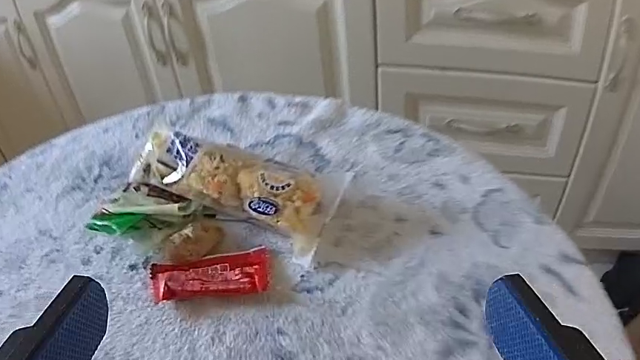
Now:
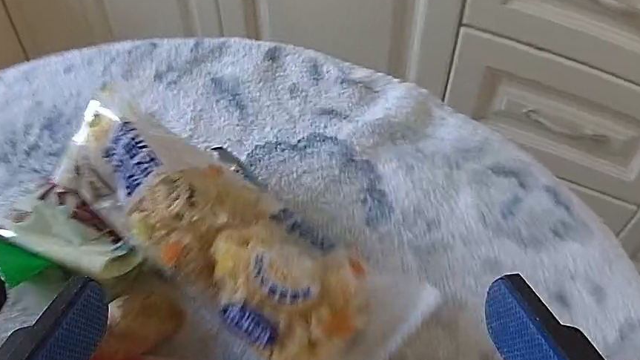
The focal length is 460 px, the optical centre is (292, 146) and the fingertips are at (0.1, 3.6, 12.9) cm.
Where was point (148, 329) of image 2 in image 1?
[208, 237]
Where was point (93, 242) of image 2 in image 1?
[164, 204]
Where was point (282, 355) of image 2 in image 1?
[283, 217]
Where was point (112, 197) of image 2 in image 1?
[175, 172]
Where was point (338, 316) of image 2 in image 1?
[307, 193]
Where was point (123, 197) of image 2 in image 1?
[183, 169]
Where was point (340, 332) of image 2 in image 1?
[310, 200]
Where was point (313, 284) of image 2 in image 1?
[291, 180]
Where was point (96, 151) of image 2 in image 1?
[160, 152]
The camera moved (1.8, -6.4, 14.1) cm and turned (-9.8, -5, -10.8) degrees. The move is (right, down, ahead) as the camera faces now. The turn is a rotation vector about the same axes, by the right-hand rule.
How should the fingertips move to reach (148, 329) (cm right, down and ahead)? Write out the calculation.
In image 1: (208, 237)
Lens distortion: too large to triangulate
Estimated depth ~ 14.7 cm
Right of the camera ~ -5.0 cm
Down from the camera ~ 6.5 cm
From the fingertips = (right, down, depth) - fingertips = (-5.0, 6.5, 14.7) - (0.1, 3.6, 12.9) = (-5.1, 2.9, 1.8) cm
Between the fingers? no
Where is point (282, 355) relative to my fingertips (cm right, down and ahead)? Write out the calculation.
In image 1: (283, 217)
Lens distortion: large, but it has little effect on this depth
With the camera's turn undone = (283, 217) rotated by (9.8, 5, 10.8) degrees = (317, 139)
Shift in y = 139 - 355 = -216 px
Pixels from centre = 139 - 146 = -7 px
Depth = (focal length * move down - pixels from centre * move ahead) / shift = (460 * (-6.4) - (-7) * 14.1) / (-216) = (-2944 - (-98.7)) / (-216) = -2845.3 / (-216) = 13.2 cm
Right of the camera ~ -0.3 cm
Down from the camera ~ 6.4 cm
From the fingertips = (right, down, depth) - fingertips = (-0.3, 6.4, 13.2) - (0.1, 3.6, 12.9) = (-0.4, 2.8, 0.3) cm
Between the fingers? no
